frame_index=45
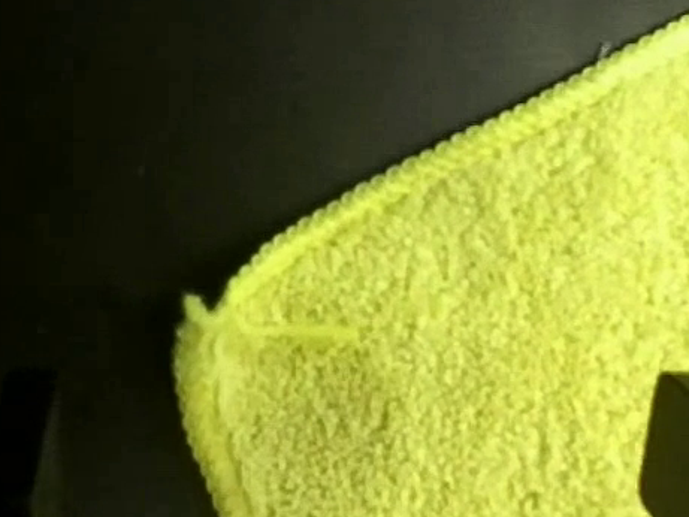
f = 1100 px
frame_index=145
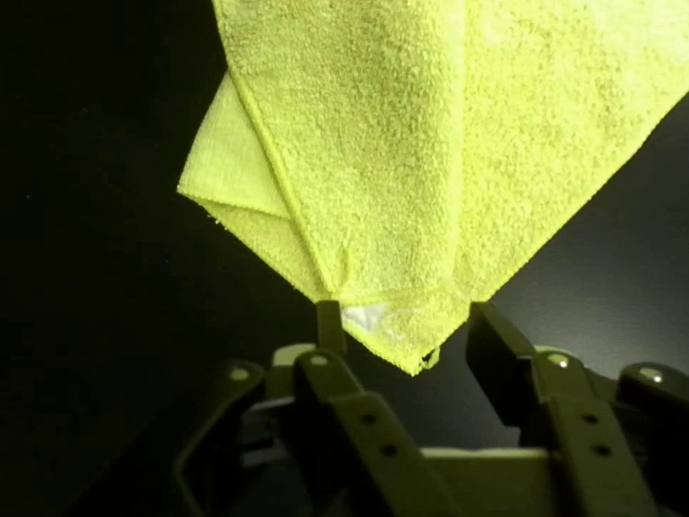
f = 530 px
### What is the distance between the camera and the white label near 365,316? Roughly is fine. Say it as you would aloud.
eleven inches

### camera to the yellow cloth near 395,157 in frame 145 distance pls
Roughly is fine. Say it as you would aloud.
nine inches

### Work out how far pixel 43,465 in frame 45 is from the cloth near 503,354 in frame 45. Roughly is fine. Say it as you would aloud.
four inches

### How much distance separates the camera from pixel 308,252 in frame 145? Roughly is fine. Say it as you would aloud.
ten inches

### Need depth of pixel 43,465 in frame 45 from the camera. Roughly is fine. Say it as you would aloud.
five inches

